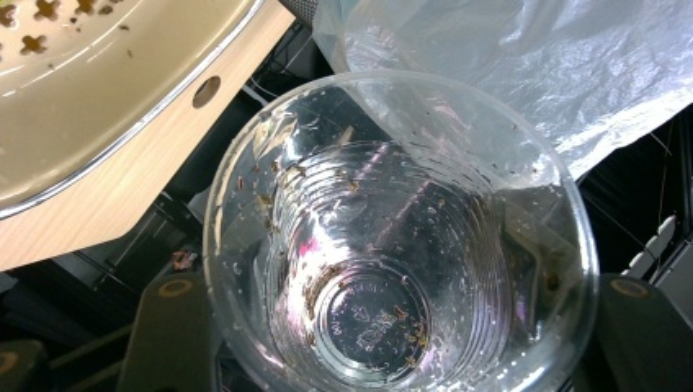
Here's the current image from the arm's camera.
* **dist the perforated strainer at column 98, row 80 to pixel column 156, row 314:** 10.2 in.
* **dist pixel column 38, row 139 to pixel column 103, row 185:** 4.1 in.
* **dist pixel column 76, row 222 to pixel column 649, row 294:** 16.2 in.
* **dist pixel column 183, row 105 to pixel column 136, row 361:** 14.7 in.
* **more distant of the perforated strainer at column 98, row 80 / pixel column 156, row 314:** The perforated strainer at column 98, row 80.
* **distance from camera to pixel column 103, row 185:** 13.2 in.
* **closer to camera (pixel column 38, row 139 vs pixel column 76, row 222):** Pixel column 38, row 139.
